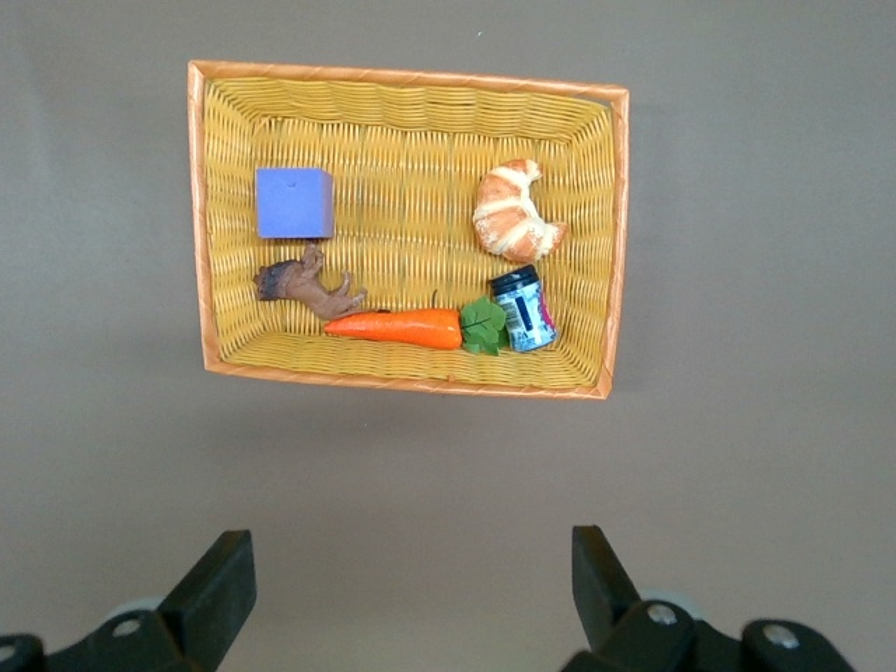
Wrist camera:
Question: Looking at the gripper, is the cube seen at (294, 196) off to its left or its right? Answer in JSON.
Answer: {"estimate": "left"}

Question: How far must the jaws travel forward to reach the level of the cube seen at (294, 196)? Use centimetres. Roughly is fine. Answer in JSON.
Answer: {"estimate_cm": 35}

